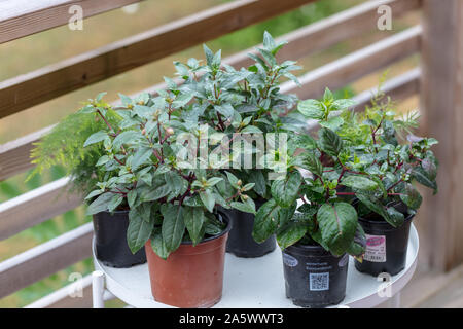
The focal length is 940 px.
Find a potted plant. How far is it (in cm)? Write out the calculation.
Location: (243, 118)
Opposite edges: (255, 256), (265, 32)
Apparent size = √((265 - 255)² + (256 - 32)²) = 224 px
Actual size ≈ 36.0 cm
Distance from the camera = focal length × actual size / apparent size = 940 × 36.0 / 224 = 151.1 cm
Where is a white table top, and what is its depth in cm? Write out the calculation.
Location: (257, 283)
Opposite edges: (106, 286), (412, 273)
Apparent size = √((412 - 106)² + (286 - 273)²) = 306 px
Actual size ≈ 50.3 cm
Distance from the camera = focal length × actual size / apparent size = 940 × 50.3 / 306 = 154.5 cm
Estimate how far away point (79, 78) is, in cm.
174.1
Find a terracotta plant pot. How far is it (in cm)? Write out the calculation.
Location: (189, 272)
Opposite edges: (151, 291), (224, 255)
Apparent size = √((224 - 151)² + (291 - 255)²) = 81 px
Actual size ≈ 12.7 cm
Distance from the camera = focal length × actual size / apparent size = 940 × 12.7 / 81 = 147.4 cm
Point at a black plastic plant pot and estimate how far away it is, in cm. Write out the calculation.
Location: (314, 276)
Opposite edges: (282, 252), (343, 297)
Apparent size = √((343 - 282)² + (297 - 252)²) = 76 px
Actual size ≈ 11.7 cm
Distance from the camera = focal length × actual size / apparent size = 940 × 11.7 / 76 = 144.7 cm
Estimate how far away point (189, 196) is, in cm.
141.0
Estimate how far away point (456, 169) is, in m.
2.31
